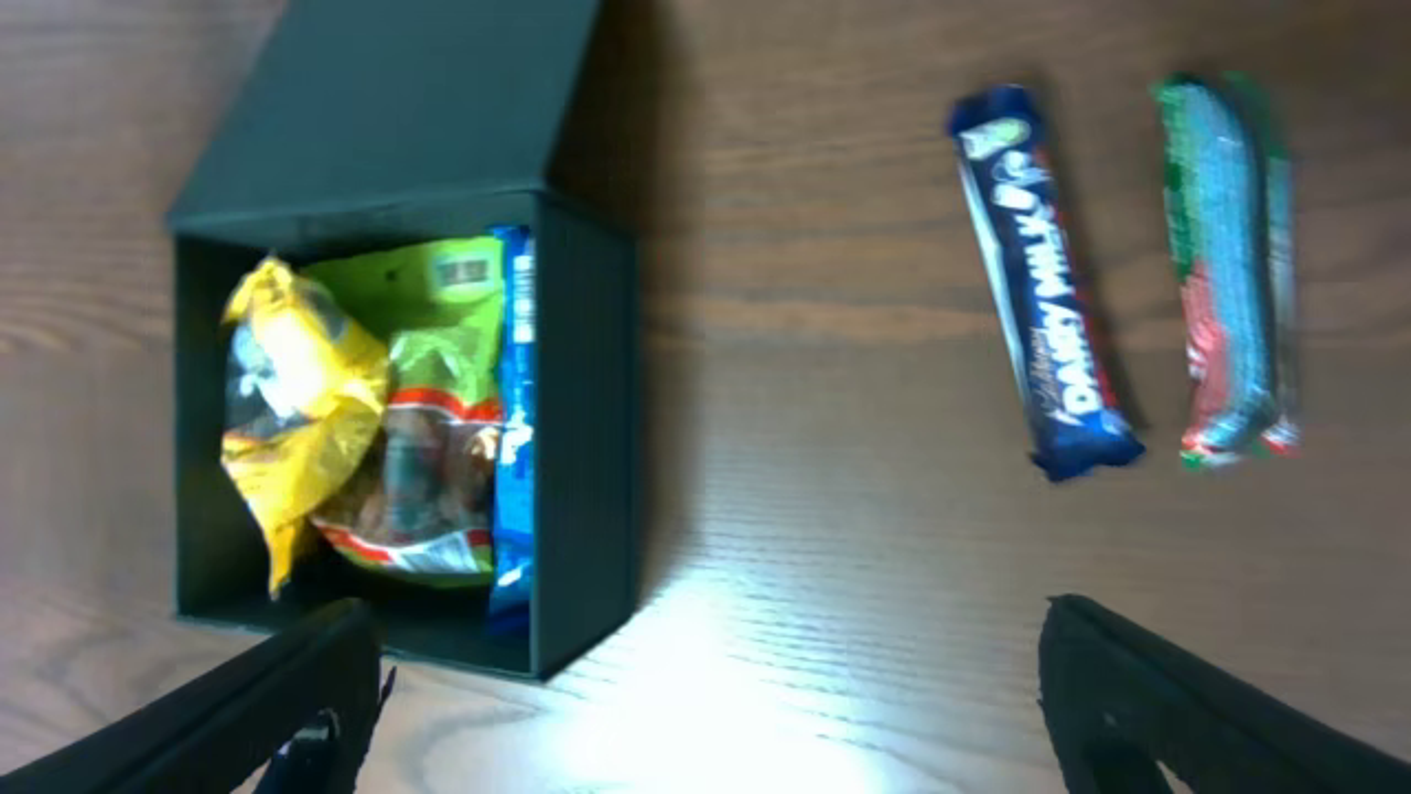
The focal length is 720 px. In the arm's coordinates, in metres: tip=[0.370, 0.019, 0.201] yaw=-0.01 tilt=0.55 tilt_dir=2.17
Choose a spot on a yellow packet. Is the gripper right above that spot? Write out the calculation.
Yellow packet: at (305, 373)
Spot straight below the gripper: (872, 487)
Gap right in the image ≈ -0.227 m
Gap up in the image ≈ 0.046 m
Image right, in the arm's axes = (cos(yaw), sin(yaw)) = (cos(-0.01), sin(-0.01)) = (1.000, -0.010)
Image up, in the arm's axes = (-sin(yaw), cos(yaw)) = (0.010, 1.000)
Move = gap right × image right + gap up × image up = -0.227 × (1.000, -0.010) + 0.046 × (0.010, 1.000) = (-0.227, 0.048) m
Target = tip + move = (0.370, 0.019) + (-0.227, 0.048) = (0.143, 0.067) m
Distance to move = √((-0.227)² + 0.048²) = 0.232 m
Lined up (within 0.02 m)? 0.232 ≥ 0.02, so no
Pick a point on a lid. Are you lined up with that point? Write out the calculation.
Lid: at (408, 91)
Spot straight below the gripper: (872, 487)
Gap right in the image ≈ -0.186 m
Gap up in the image ≈ 0.166 m
Image right, in the arm's axes = (cos(yaw), sin(yaw)) = (cos(-0.01), sin(-0.01)) = (1.000, -0.010)
Image up, in the arm's axes = (-sin(yaw), cos(yaw)) = (0.010, 1.000)
Move = gap right × image right + gap up × image up = -0.186 × (1.000, -0.010) + 0.166 × (0.010, 1.000) = (-0.184, 0.168) m
Target = tip + move = (0.370, 0.019) + (-0.184, 0.168) = (0.186, 0.187) m
Distance to move = √((-0.184)² + 0.168²) = 0.249 m
Lined up (within 0.02 m)? 0.249 ≥ 0.02, so no
